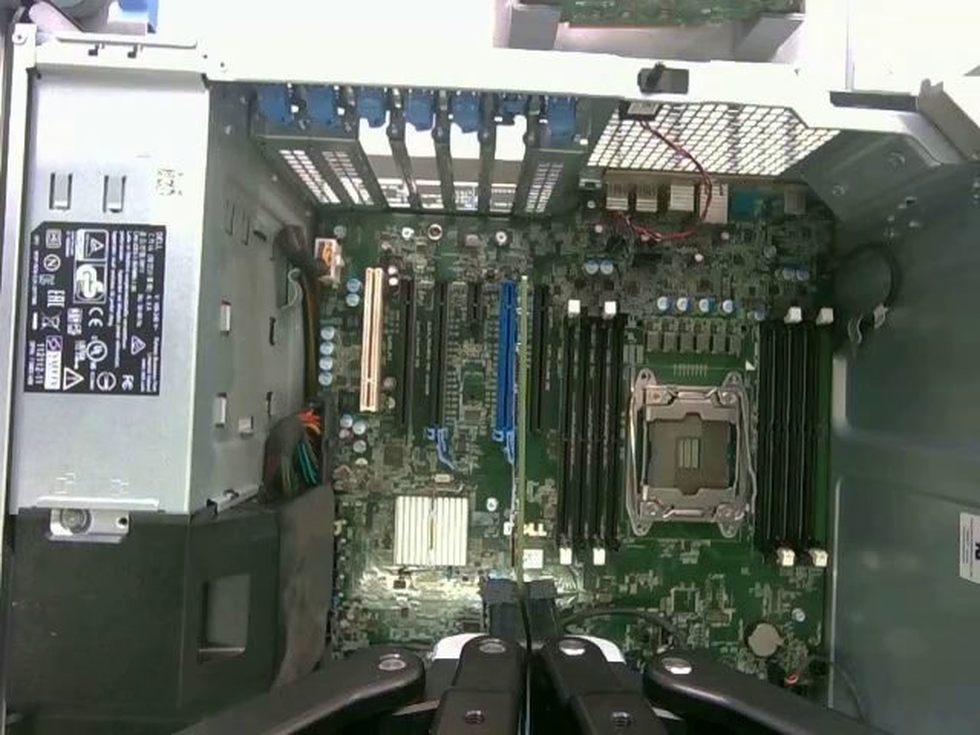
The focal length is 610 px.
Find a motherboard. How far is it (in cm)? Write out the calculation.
Location: (542, 386)
Endpoints: (325, 423), (825, 432)
Size in the image = √((825 - 325)² + (432 - 423)²) = 500 px
True size ≈ 31.2 cm
Depth = focal length · true size / size in the image = 610 · 31.2 / 500 = 38.1 cm
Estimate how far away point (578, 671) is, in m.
0.091
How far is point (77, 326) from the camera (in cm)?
22.3
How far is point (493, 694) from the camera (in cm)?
8.3
